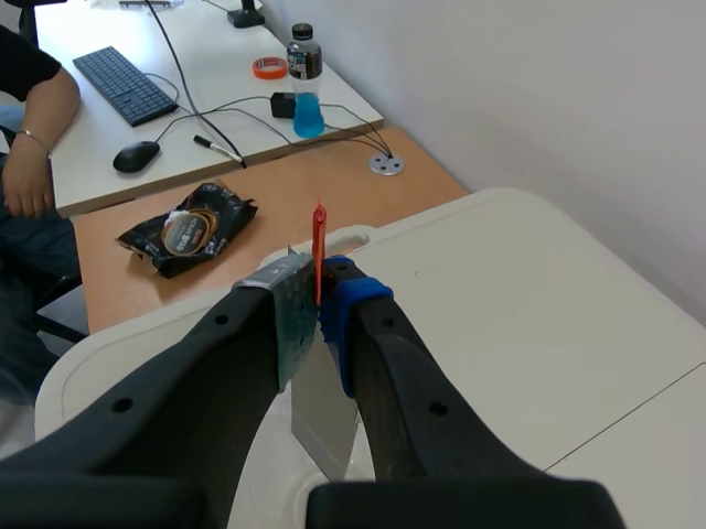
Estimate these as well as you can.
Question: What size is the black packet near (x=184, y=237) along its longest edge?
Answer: 18.1 centimetres

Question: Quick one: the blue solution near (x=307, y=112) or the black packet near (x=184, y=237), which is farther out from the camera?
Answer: the blue solution

